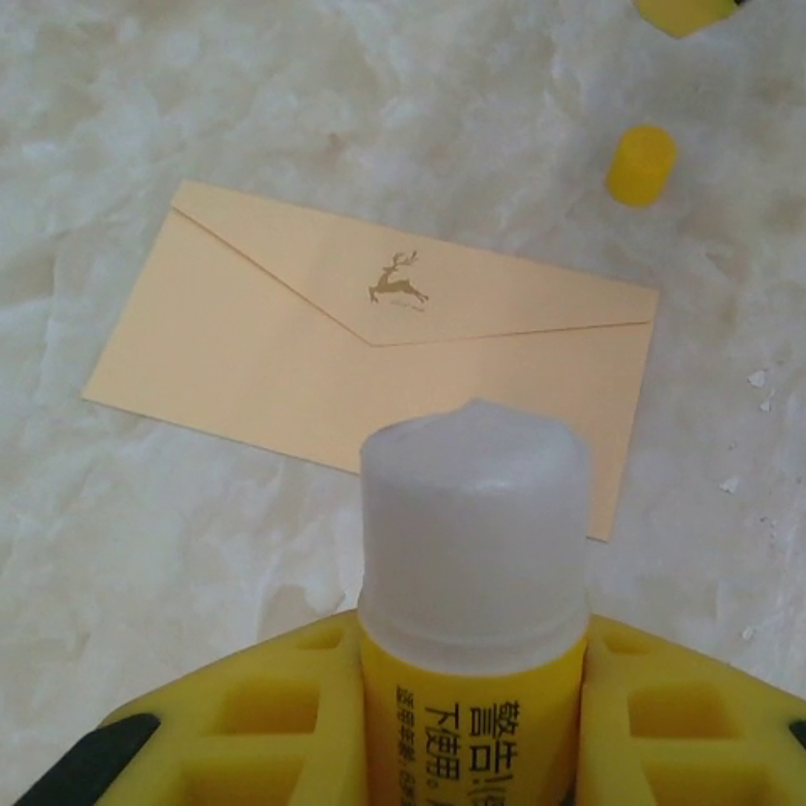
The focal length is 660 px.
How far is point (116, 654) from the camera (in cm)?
23.9
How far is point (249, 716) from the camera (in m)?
0.073
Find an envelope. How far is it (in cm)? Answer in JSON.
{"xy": [286, 328], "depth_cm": 27.8}
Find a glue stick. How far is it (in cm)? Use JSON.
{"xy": [476, 491], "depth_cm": 5.9}
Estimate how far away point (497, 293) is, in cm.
28.2
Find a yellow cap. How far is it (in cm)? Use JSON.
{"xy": [640, 168], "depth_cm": 27.9}
